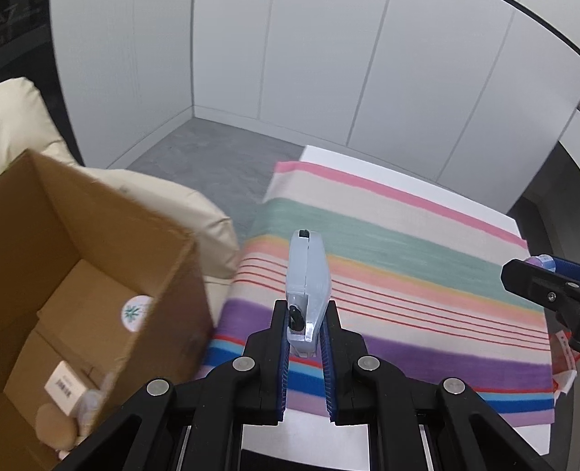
**Question:** When you look at this photo, can you tell me which of the two, the pale blue case at pixel x=307, y=286 or point x=304, y=450, is positioned farther away from the camera that took it?
**Answer:** Point x=304, y=450.

**Question:** Looking at this photo, what's the depth of point x=420, y=125 in millimetres?
**Answer:** 1043 mm.

**Question:** Tell me the distance between the pale blue case at pixel x=307, y=286 and point x=354, y=7. [millimetres]
**Answer:** 1149 mm.

**Question:** If I'm looking through this camera, how far away is point x=101, y=170 in millimetres?
**Answer:** 352 mm.

**Question:** what's the real distance point x=232, y=311 to point x=101, y=170
[millimetres]
**Answer:** 292 mm.

**Question:** the camera and point x=354, y=7 more than 2000 mm apart?
**Answer:** No.

